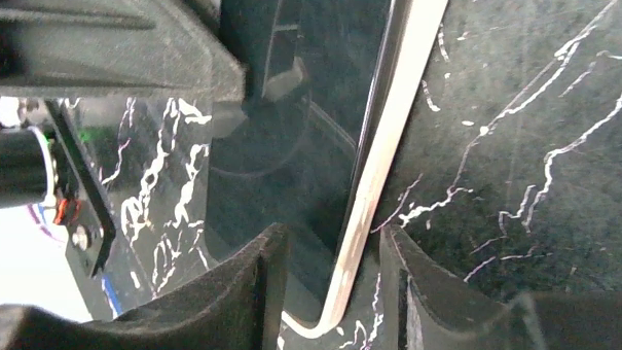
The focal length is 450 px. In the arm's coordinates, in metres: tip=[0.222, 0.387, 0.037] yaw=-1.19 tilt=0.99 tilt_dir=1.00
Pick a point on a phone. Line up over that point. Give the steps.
Phone: pixel (289, 165)
Going straight down, the gripper lands at: (341, 230)
Gap right in the image ~ -0.024 m
Gap up in the image ~ 0.021 m
Image right, in the arm's axes = (cos(yaw), sin(yaw)) = (cos(-1.19), sin(-1.19)) = (0.372, -0.928)
Image up, in the arm's axes = (-sin(yaw), cos(yaw)) = (0.928, 0.372)
Move = gap right * image right + gap up * image up = -0.024 * (0.372, -0.928) + 0.021 * (0.928, 0.372) = (0.011, 0.030) m
New position = tip + move = (0.222, 0.387) + (0.011, 0.030) = (0.233, 0.417) m
Distance to move = sqrt(0.011**2 + 0.030**2) = 0.032 m
Lined up before the move (within 0.02 m)? 0.032 >= 0.02, so no
